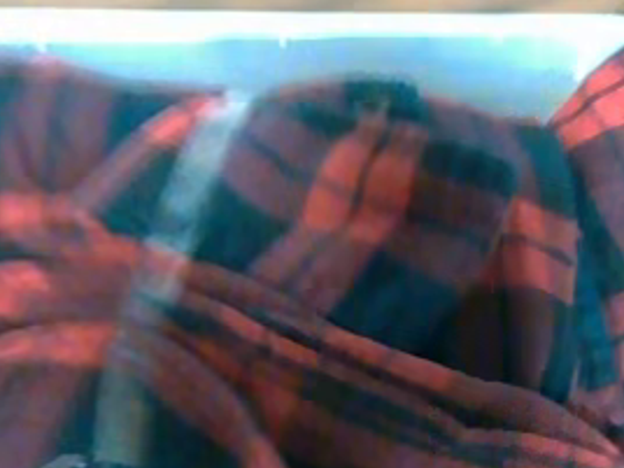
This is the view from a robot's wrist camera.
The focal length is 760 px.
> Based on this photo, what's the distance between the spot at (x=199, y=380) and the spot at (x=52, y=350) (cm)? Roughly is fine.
Approximately 4 centimeters.
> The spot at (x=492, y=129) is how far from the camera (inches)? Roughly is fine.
The camera is 9 inches from the spot at (x=492, y=129).
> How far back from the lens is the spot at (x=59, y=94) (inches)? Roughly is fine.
Looks like 10 inches.
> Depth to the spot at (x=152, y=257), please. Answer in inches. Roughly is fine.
Roughly 8 inches.
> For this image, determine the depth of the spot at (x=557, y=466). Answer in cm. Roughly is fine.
I'd say 18 centimeters.
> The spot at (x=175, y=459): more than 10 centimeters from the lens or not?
yes
